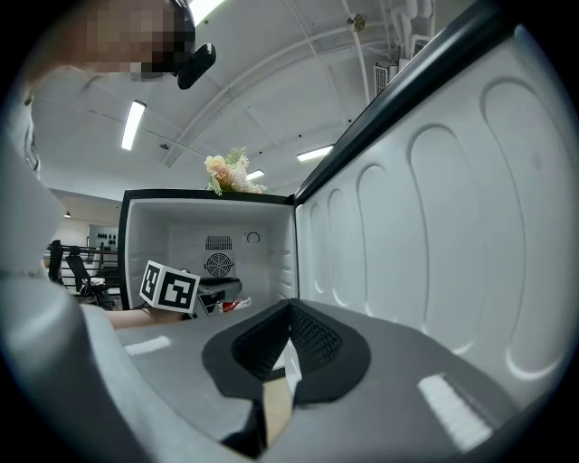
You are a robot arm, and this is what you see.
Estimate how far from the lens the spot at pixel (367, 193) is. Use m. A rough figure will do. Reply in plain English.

Roughly 0.1 m from the viewpoint.

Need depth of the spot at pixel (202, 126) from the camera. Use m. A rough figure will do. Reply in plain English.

Approximately 2.1 m.

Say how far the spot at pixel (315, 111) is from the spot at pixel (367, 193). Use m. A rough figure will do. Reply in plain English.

Approximately 3.0 m.

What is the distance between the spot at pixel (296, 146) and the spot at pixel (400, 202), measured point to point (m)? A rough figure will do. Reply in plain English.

About 3.6 m, straight-line.

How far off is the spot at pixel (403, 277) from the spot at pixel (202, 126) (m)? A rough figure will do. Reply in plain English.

Looks like 3.4 m.

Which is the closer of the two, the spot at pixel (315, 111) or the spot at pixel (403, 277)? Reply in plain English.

Closer: the spot at pixel (403, 277)

